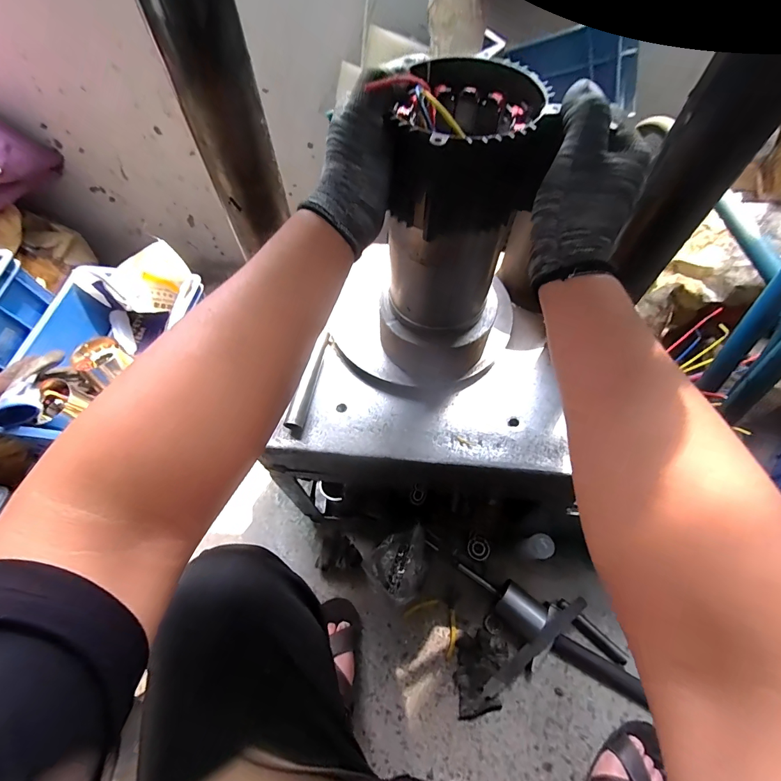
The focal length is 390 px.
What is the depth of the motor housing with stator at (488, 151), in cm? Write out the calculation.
Endpoints: (477, 56), (477, 232)
Physical size ≈ 14.9 cm
Size in the image = 232 - 56 = 176 px
Distance from the camera = focal length · physical size / size in the image = 390 · 14.9 / 176 = 33.0 cm
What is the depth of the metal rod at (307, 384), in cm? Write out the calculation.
Endpoints: (326, 332), (292, 432)
Physical size ≈ 14.3 cm
Size in the image = √((326 - 292)² + (432 - 332)²) = 106 px
Distance from the camera = focal length · physical size / size in the image = 390 · 14.3 / 106 = 52.6 cm
